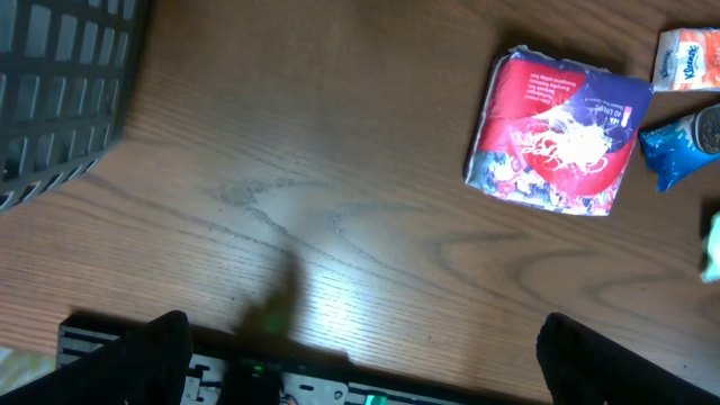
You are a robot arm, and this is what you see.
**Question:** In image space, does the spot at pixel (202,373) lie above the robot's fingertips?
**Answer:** No.

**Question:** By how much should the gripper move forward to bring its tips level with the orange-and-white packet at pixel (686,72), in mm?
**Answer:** 270mm more.

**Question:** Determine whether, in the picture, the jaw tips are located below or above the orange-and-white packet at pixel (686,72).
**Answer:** In the picture, the jaw tips are below the orange-and-white packet at pixel (686,72).

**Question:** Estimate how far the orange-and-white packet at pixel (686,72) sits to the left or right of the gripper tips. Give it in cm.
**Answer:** It comes to 28.8cm to the right.

